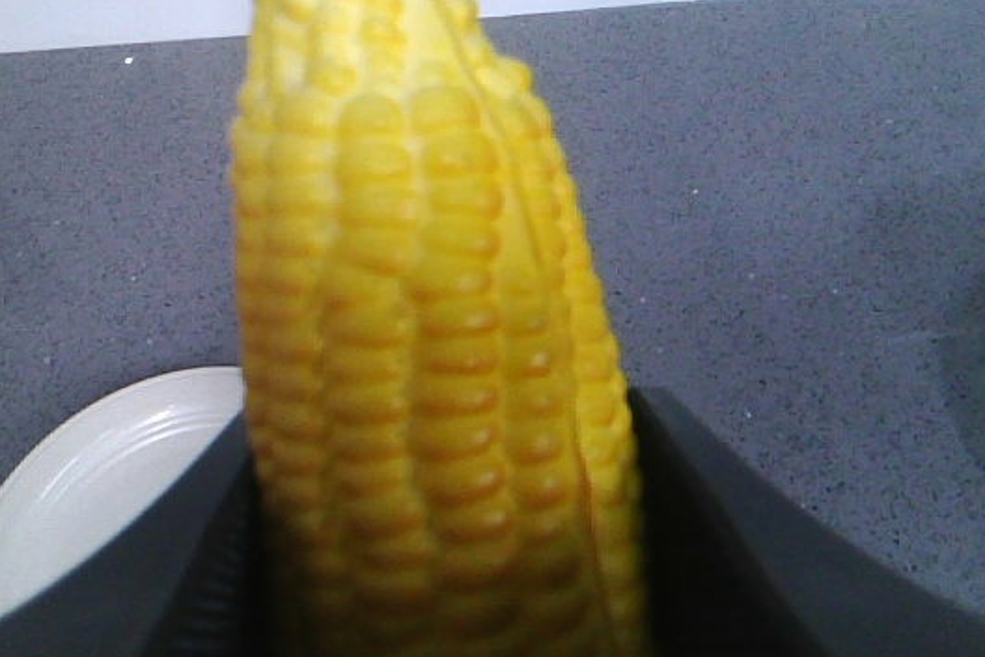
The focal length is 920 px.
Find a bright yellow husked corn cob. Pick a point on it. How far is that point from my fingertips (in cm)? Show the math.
Where the fingertips would meet: at (455, 455), depth ≈ 12.0 cm
Bright yellow husked corn cob: at (441, 413), depth ≈ 9.0 cm
Forward = object depth − fingertip depth = 9.0 − 12.0 = -3.0 cm
Right of the fingertips ≈ -0.1 cm
Down from the fingertips ≈ -1.2 cm
Straight-line distance = √(forward² + right² + down²) = √((-3.0)² + (-0.1)² + (-1.2)²) = 3.2 cm
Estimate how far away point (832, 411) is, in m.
0.484
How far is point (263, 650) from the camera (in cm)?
9.5
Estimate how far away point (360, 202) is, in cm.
9.1
